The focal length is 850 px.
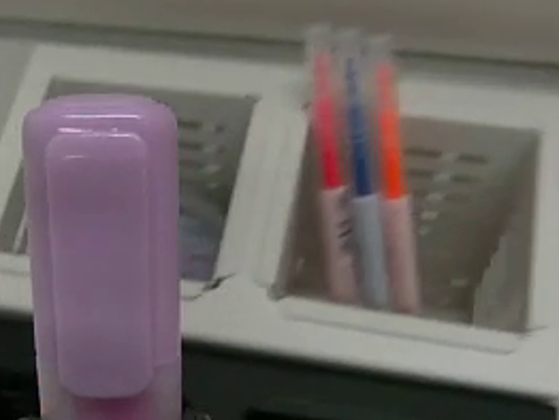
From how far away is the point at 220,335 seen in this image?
0.249 metres

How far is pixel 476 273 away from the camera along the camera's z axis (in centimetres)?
36.2

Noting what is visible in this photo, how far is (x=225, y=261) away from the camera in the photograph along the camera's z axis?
26.3 cm

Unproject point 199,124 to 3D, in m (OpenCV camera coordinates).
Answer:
(-0.029, -0.030, 0.309)

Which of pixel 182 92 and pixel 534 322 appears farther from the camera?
pixel 182 92

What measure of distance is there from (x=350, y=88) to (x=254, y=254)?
0.214 feet

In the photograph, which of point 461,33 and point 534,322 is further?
point 461,33

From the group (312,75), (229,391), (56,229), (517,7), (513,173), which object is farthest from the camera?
(517,7)

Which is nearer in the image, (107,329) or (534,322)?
(107,329)

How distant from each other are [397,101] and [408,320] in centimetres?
7.7

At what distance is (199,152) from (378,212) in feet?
0.227

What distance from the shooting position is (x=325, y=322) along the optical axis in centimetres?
25.2

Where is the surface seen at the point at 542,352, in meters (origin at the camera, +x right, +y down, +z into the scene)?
(0.074, 0.041, 0.250)

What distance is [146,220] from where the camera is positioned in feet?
0.419

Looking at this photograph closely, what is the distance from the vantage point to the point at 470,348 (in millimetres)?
250

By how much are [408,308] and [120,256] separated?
0.203 metres

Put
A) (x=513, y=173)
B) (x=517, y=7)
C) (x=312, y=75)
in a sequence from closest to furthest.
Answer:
(x=312, y=75)
(x=513, y=173)
(x=517, y=7)

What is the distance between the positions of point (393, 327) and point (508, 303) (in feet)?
0.181

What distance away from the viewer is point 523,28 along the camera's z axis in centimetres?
48.4

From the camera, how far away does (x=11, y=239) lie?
0.280 metres

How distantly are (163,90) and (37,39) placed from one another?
232mm

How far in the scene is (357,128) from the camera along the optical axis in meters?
0.293

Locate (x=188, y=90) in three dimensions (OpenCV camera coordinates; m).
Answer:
(-0.032, -0.041, 0.300)
